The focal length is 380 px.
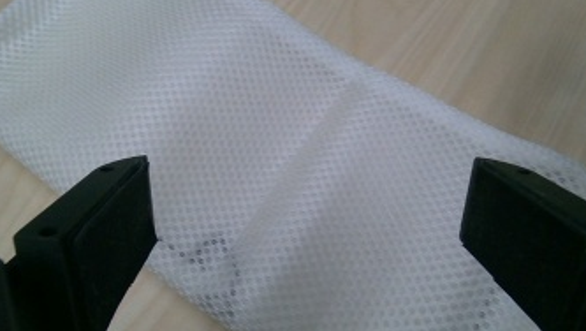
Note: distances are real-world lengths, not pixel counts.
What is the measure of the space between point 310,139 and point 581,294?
14.5 centimetres

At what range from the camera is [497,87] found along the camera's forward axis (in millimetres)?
215

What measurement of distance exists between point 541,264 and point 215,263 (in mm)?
130

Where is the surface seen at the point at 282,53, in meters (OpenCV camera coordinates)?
(-0.006, -0.064, 0.221)

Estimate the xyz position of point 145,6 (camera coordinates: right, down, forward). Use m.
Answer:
(-0.091, -0.098, 0.234)

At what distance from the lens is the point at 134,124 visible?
0.679ft

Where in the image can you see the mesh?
(287, 113)

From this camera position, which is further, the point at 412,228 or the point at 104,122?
the point at 104,122

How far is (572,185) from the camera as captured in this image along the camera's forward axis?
7.22 inches

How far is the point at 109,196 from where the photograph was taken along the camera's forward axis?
3.11 inches

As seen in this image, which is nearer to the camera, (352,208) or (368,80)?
(352,208)

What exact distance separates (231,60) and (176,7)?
5.2 centimetres

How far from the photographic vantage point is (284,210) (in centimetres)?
18.9

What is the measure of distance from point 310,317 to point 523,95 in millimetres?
165

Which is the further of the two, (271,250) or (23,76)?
(23,76)

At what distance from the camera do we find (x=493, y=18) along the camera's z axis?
0.231 m

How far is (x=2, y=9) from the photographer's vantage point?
0.224m

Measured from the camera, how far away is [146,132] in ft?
0.673
